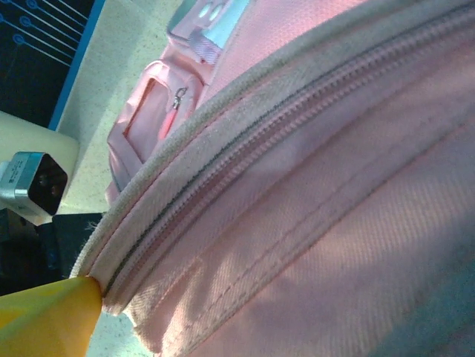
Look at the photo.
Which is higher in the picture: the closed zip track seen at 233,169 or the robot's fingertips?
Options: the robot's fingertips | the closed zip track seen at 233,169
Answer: the closed zip track seen at 233,169
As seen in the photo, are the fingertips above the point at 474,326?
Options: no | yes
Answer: yes
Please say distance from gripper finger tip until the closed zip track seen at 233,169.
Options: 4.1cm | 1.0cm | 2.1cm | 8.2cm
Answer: 4.1cm
